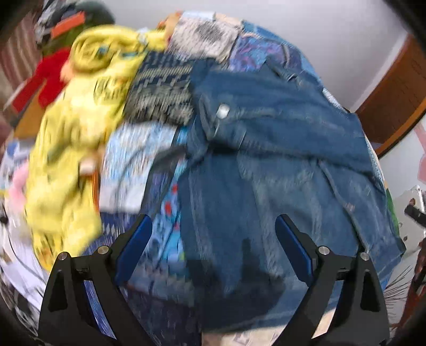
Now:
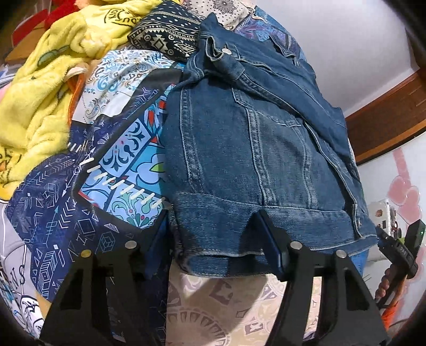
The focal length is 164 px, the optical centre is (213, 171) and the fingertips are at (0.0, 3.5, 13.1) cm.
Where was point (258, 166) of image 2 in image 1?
[267, 245]
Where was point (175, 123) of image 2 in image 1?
[189, 220]
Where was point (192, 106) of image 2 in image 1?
[201, 193]
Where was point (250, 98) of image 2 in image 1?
[257, 160]
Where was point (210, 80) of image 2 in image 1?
[214, 150]
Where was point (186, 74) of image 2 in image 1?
[189, 153]
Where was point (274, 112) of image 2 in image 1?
[283, 169]
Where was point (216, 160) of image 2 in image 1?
[228, 249]
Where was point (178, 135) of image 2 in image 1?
[192, 235]
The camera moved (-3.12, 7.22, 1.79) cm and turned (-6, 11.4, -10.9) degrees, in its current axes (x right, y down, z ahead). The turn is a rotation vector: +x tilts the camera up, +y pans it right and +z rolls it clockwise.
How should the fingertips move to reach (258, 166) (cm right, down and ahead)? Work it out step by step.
Match in image 1: (267, 245)
Lens distortion: too large to triangulate
Depth ≈ 14.3 cm
Right of the camera ≈ 4.1 cm
Down from the camera ≈ -0.4 cm
Offset = (right, down, depth) - fingertips = (4.1, -0.4, 14.3) - (0.0, 3.5, 13.1) = (4.1, -3.9, 1.2) cm
Would the fingertips close on that exact spot? no
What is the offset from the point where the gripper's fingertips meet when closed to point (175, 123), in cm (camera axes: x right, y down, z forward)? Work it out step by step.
Match in image 1: (189, 220)
Lens distortion: small
Without the rotation = (189, 220) rotated by (6, -11.4, 10.9) degrees = (148, 195)
Disparity in y = 195 - 123 = 72 px
Pixels from centre = 195 - 171 = 24 px
Depth = (focal length × move down - pixels from centre × move ahead) / disparity = (164 × 7.22 - 24 × 1.79) / 72 = (1184.08 - 42.96) / 72 = 1141.12 / 72 = 15.8 cm
Right of the camera ≈ -3.8 cm
Down from the camera ≈ -4.9 cm
Offset = (right, down, depth) - fingertips = (-3.8, -4.9, 15.8) - (0.0, 3.5, 13.1) = (-3.8, -8.4, 2.7) cm
Would the fingertips close on that exact spot? no
